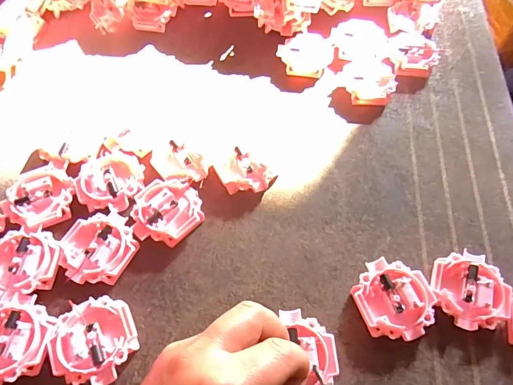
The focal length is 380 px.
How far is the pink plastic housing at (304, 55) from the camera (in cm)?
39.2
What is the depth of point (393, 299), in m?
0.257
